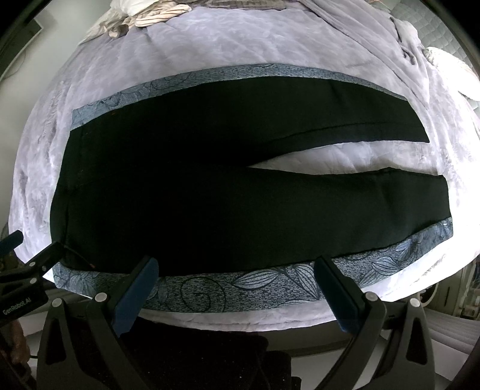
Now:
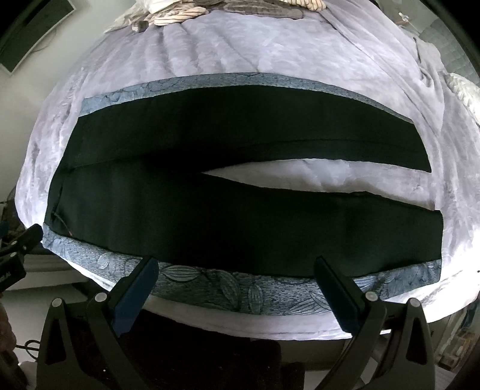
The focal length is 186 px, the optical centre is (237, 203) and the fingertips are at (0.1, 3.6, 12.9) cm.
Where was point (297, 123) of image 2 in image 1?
[321, 111]
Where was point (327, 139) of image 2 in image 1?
[350, 124]
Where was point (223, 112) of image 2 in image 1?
[250, 104]
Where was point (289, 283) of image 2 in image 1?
[357, 260]
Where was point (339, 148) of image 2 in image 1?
[360, 131]
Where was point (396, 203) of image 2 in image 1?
[412, 174]
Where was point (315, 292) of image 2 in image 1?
[375, 262]
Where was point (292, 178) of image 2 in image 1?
[331, 163]
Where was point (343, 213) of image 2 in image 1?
[380, 187]
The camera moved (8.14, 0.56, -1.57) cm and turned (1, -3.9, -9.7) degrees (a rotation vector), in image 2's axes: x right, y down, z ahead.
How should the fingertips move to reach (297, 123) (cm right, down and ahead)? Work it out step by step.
Match in image 1: (321, 111)
Lens distortion: too large to triangulate
Estimated depth ≈ 25.3 cm
Right of the camera ≈ 9.1 cm
Down from the camera ≈ -12.0 cm
From the fingertips = (right, down, depth) − fingertips = (9.1, -12.0, 25.3) − (0.1, 3.6, 12.9) = (9.0, -15.6, 12.4) cm
Would the fingertips close on that exact spot? no
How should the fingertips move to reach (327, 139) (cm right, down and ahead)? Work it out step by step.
Match in image 1: (350, 124)
Lens distortion: too large to triangulate
Estimated depth ≈ 24.7 cm
Right of the camera ≈ 13.8 cm
Down from the camera ≈ -9.7 cm
From the fingertips = (right, down, depth) − fingertips = (13.8, -9.7, 24.7) − (0.1, 3.6, 12.9) = (13.7, -13.3, 11.8) cm
Would the fingertips close on that exact spot? no
